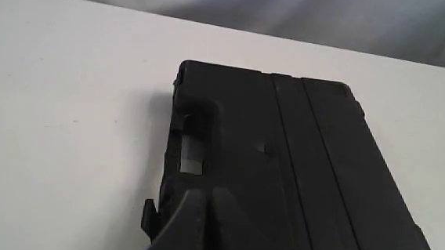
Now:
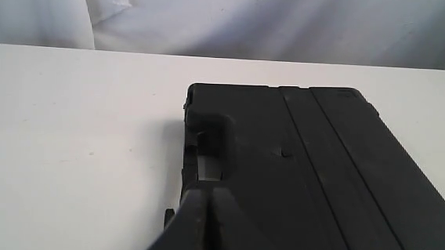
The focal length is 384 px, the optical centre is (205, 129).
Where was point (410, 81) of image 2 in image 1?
[400, 76]
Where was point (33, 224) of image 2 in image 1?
[12, 192]
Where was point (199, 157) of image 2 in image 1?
[183, 138]
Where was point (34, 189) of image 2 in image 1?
[15, 154]
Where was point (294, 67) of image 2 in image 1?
[289, 46]
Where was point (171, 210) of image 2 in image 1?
[151, 192]
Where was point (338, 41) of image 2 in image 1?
[337, 19]
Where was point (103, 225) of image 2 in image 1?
[83, 200]
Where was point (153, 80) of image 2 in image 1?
[145, 44]
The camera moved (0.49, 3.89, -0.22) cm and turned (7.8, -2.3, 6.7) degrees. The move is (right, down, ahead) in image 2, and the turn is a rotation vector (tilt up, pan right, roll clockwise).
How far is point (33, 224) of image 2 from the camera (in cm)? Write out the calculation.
Same point in image 1: (12, 192)
Lens distortion: small
With the camera's turn undone = (12, 192) rotated by (-7.8, 2.3, -6.7) degrees = (36, 267)
Parallax in y = 267 - 224 = 43 px
Pixels from centre = 267 - 129 = 138 px
Depth = (focal length × move down - pixels from centre × move ahead) / parallax = (384 × 3.89 - 138 × (-0.22)) / 43 = (1493.76 - (-30.36)) / 43 = 1524.12 / 43 = 35.4 cm
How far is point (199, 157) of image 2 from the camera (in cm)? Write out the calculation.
Same point in image 1: (183, 138)
Lens distortion: small
With the camera's turn undone = (183, 138) rotated by (-7.8, 2.3, -6.7) degrees = (203, 192)
Parallax in y = 192 - 157 = 35 px
Pixels from centre = 192 - 129 = 63 px
Depth = (focal length × move down - pixels from centre × move ahead) / parallax = (384 × 3.89 - 63 × (-0.22)) / 35 = (1493.76 - (-13.86)) / 35 = 1507.62 / 35 = 43.1 cm
